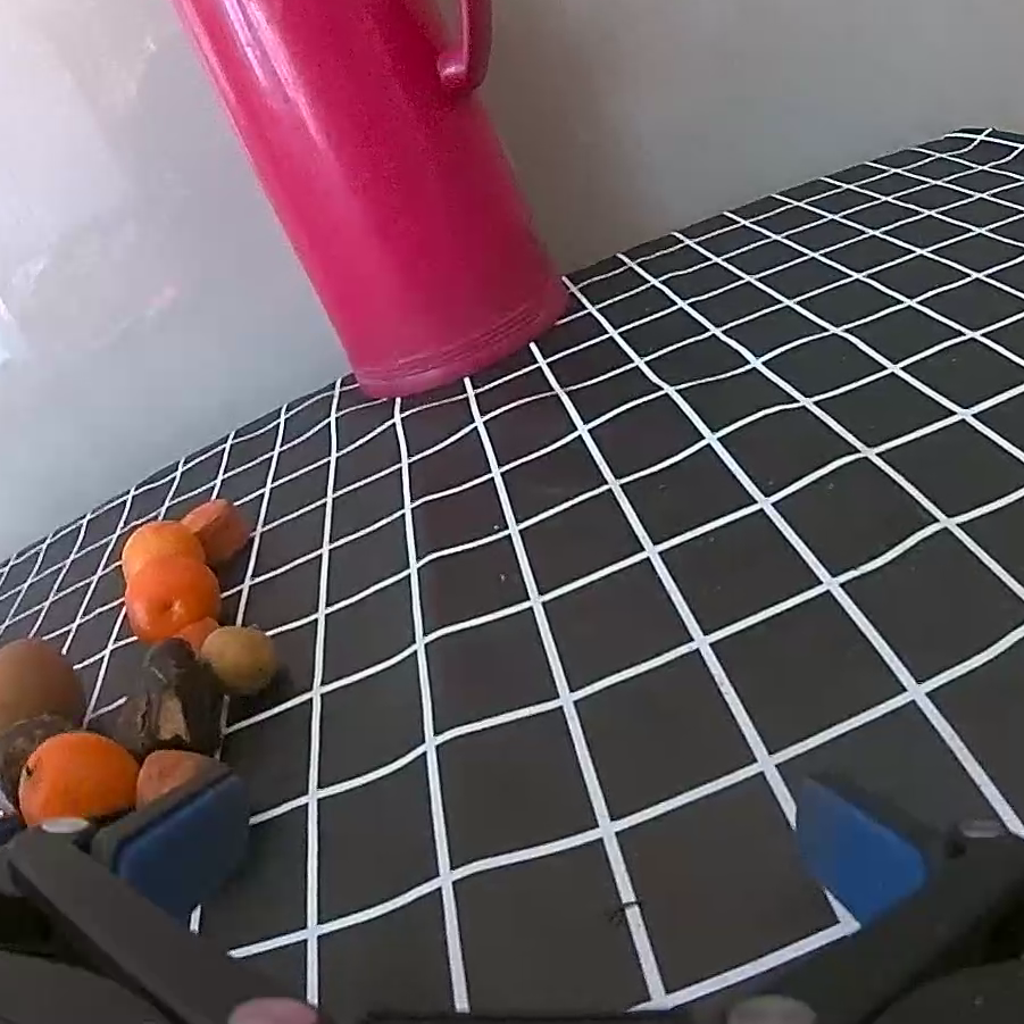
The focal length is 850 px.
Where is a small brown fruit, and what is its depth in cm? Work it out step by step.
Pixel: (239, 655)
Edges: (220, 628), (266, 687)
Size in pixels = √((266 - 220)² + (687 - 628)²) = 75 px
Real size ≈ 2.5 cm
Distance = focal length · real size / size in pixels = 850 · 2.5 / 75 = 28.3 cm
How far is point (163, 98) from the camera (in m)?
0.430
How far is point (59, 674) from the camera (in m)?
0.291
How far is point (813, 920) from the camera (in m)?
0.146
